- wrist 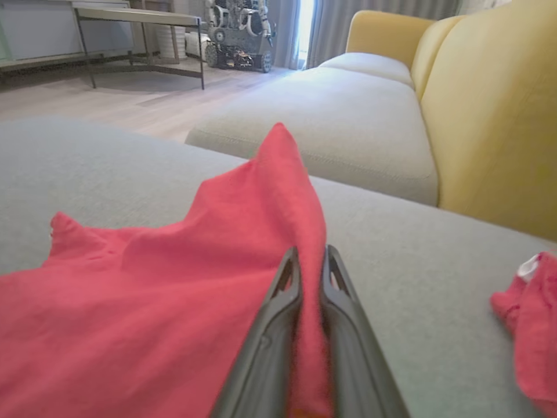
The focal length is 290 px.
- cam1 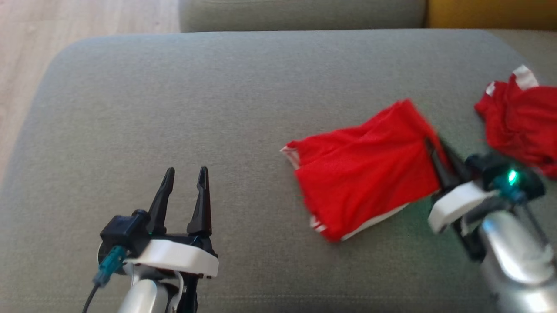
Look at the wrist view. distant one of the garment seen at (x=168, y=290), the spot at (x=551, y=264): The spot at (x=551, y=264)
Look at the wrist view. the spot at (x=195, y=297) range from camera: 4.4 in
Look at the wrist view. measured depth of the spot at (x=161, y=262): 5.6 in
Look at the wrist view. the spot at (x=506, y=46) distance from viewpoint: 17.9 in
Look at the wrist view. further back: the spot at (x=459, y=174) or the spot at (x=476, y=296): The spot at (x=459, y=174)
